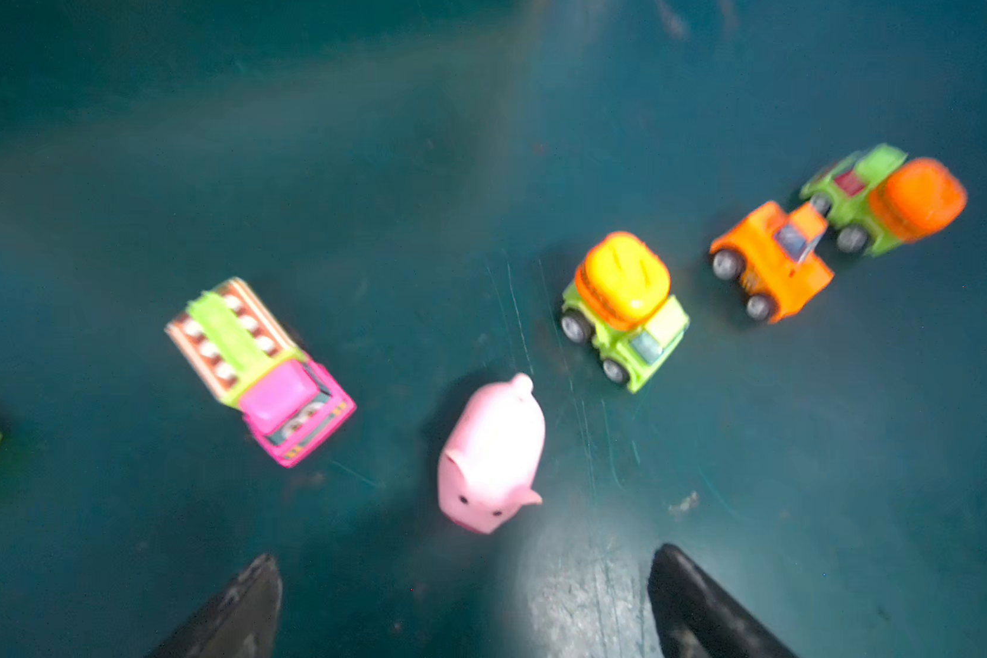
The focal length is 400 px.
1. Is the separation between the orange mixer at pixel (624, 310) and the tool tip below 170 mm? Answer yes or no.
yes
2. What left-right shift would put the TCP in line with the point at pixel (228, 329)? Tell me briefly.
67 mm left, roughly.
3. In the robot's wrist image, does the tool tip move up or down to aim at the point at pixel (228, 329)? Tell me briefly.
Up from the camera's view.
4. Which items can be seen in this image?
The items in view are a pink toy pig, a pink toy truck with a lime and brown back, two green toy trucks with rounded orange or yellow loads, an orange toy vehicle, and two dark gripper fingers.
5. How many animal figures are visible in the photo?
There is one animal figure visible.
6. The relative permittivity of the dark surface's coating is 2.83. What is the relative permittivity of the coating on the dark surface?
The relative permittivity of the coating is 2.83.
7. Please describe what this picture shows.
The picture shows a pink toy pig and several colourful toy vehicles on a scratched dark teal surface, with two dark gripper fingers visible at the bottom edge.
